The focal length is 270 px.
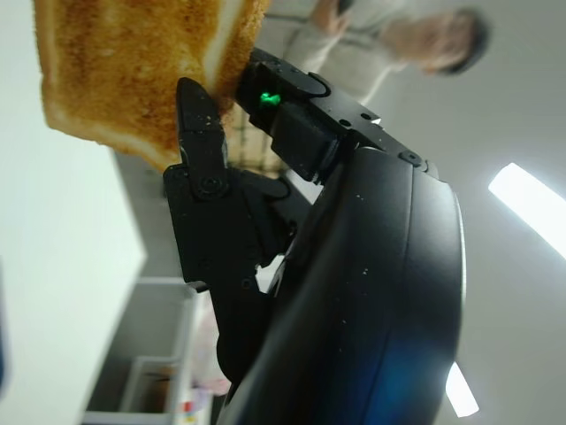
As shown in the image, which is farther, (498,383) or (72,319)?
(498,383)

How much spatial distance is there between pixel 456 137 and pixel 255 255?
2.86 m

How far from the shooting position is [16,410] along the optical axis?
0.25 m

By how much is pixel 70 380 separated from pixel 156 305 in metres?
1.63

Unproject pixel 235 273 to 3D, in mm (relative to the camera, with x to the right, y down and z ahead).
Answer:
(-11, 18, 73)

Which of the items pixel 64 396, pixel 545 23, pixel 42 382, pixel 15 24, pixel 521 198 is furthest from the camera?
pixel 545 23

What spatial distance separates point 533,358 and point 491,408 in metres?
0.54

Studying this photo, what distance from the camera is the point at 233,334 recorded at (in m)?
0.07

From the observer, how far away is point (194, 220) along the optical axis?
77 mm

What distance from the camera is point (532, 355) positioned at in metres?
1.64

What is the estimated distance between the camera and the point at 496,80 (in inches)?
81.50

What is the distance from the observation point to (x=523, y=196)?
1511mm

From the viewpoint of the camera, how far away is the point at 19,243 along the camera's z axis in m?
0.28

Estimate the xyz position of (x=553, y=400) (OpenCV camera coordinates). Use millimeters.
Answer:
(1734, 1196, 1527)

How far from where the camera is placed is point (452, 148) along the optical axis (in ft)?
7.75

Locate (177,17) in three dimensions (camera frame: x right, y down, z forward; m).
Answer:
(-0.037, -0.072, 0.100)

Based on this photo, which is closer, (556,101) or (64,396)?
(64,396)

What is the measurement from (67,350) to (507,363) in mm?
2512

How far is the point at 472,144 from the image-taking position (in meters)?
2.18

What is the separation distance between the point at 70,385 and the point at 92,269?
0.15 meters

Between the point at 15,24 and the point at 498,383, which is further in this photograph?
the point at 498,383

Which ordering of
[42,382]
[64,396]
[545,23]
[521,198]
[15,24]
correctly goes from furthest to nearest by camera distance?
[545,23] → [521,198] → [64,396] → [42,382] → [15,24]

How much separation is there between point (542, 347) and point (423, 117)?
213.3 cm
